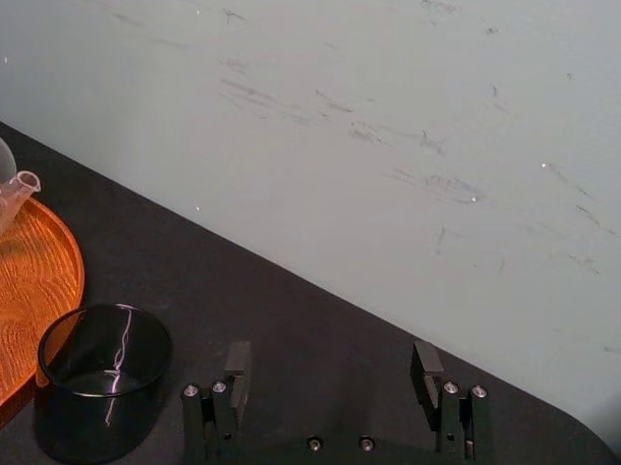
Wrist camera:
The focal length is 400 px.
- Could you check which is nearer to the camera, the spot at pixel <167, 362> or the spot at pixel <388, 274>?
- the spot at pixel <167, 362>
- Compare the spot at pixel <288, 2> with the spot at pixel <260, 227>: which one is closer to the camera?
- the spot at pixel <288, 2>
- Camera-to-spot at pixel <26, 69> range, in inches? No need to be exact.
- 19 inches
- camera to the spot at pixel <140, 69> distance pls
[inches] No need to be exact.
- 17 inches
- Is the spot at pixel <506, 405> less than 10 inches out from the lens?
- no
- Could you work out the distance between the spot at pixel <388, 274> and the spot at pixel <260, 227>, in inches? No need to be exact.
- 6 inches
